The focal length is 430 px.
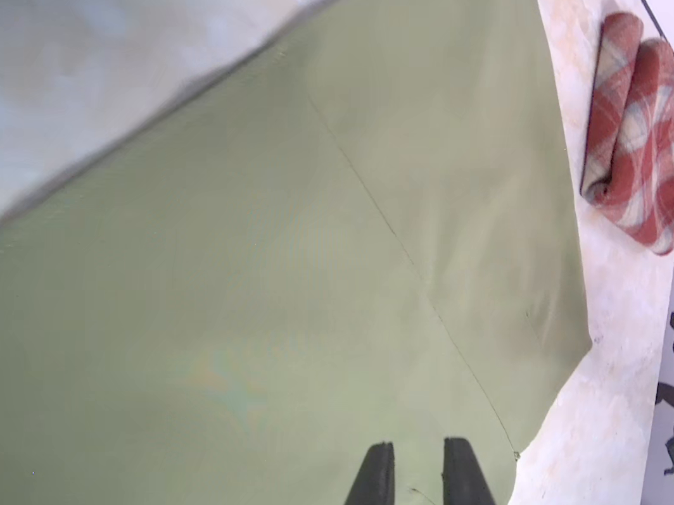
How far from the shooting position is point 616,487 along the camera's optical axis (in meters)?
0.553

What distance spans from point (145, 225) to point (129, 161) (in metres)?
0.026

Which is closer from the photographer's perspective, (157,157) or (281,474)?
(157,157)

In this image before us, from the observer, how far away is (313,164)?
24.6 cm

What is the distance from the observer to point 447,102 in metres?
0.298

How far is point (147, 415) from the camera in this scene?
0.216 meters

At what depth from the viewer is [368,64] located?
0.258m

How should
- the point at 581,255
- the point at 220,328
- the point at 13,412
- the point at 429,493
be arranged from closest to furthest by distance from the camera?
the point at 13,412 → the point at 220,328 → the point at 429,493 → the point at 581,255

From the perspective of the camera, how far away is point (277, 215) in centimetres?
23.8

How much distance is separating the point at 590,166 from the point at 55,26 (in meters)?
0.441

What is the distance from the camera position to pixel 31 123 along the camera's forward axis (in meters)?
0.181

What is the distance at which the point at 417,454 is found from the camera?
12.50 inches

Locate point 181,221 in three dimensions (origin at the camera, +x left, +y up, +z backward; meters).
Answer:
(0.070, 0.015, -0.213)

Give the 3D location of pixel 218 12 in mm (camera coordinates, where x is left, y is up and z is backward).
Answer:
(55, 107, -210)

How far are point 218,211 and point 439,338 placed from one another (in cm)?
18.4

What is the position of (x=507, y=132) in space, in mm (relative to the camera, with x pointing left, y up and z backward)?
(-147, 97, -340)

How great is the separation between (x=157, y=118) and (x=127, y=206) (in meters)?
0.038

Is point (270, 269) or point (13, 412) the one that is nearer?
point (13, 412)

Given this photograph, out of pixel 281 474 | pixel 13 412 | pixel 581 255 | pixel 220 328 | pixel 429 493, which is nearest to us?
pixel 13 412

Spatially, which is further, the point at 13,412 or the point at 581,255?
the point at 581,255

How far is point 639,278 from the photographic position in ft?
1.770

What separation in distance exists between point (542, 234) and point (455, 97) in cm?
16.7

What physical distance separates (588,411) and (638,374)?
168mm
